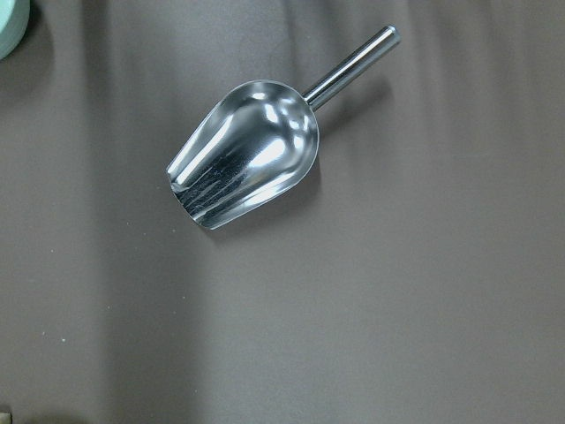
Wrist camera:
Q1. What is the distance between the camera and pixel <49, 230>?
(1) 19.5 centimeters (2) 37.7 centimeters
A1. (2)

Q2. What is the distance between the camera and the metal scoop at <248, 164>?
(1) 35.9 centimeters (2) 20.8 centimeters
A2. (1)

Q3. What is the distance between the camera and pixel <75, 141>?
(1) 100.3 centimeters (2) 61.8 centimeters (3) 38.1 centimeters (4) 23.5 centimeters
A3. (3)

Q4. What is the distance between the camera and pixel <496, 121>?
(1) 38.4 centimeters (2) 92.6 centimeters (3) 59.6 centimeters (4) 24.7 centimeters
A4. (1)

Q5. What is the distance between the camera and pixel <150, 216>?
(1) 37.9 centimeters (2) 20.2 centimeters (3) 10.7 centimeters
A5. (1)

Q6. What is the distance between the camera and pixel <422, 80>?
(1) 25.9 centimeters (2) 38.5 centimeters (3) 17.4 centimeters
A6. (2)

